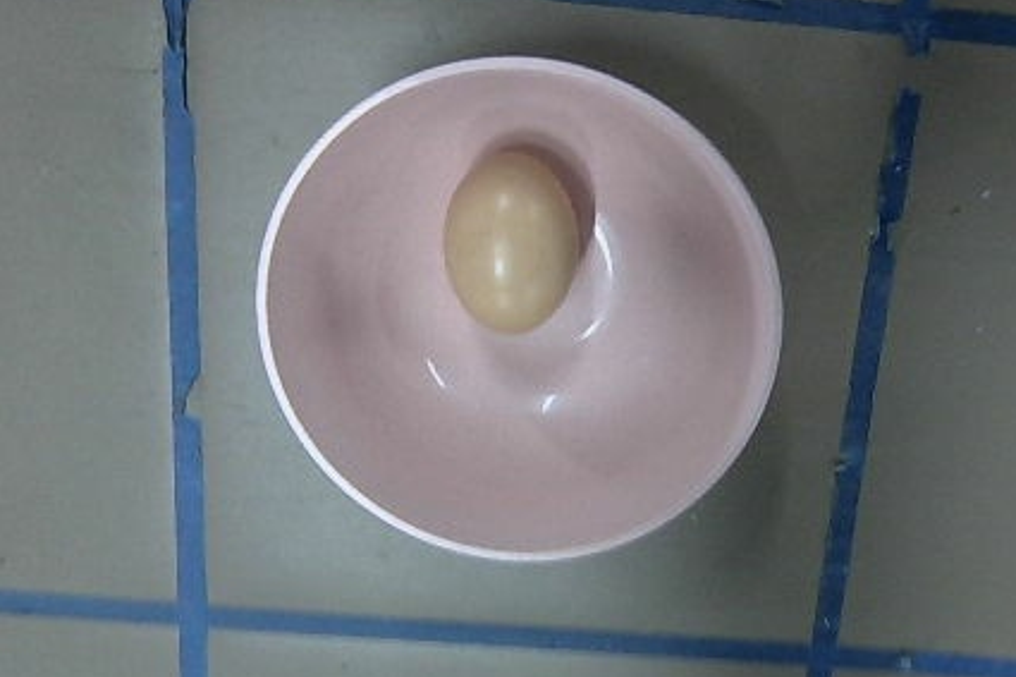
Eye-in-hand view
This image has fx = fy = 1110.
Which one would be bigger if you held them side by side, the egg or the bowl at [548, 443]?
The bowl.
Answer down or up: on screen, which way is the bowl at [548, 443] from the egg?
Down.
